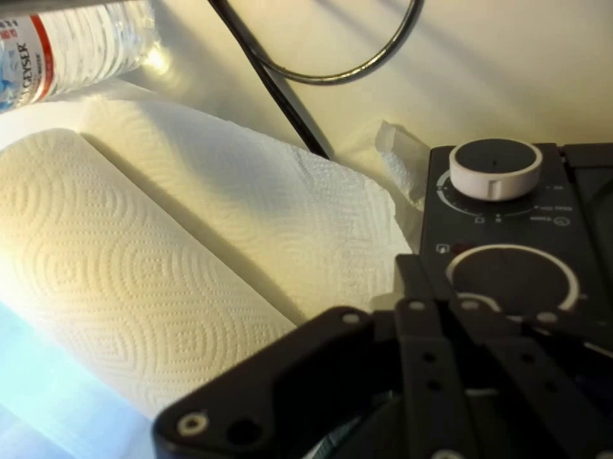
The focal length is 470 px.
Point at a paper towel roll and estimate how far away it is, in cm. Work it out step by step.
Location: (51, 228)
Edges: (52, 337), (163, 212)
Size in the image = sqrt((163 - 52)^2 + (337 - 212)^2) = 167 px
Actual size: about 10.8 cm
Distance = focal length * actual size / size in the image = 470 * 10.8 / 167 = 30.4 cm
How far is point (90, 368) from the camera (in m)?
0.312
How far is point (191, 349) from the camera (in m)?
0.304
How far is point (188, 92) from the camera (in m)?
0.315
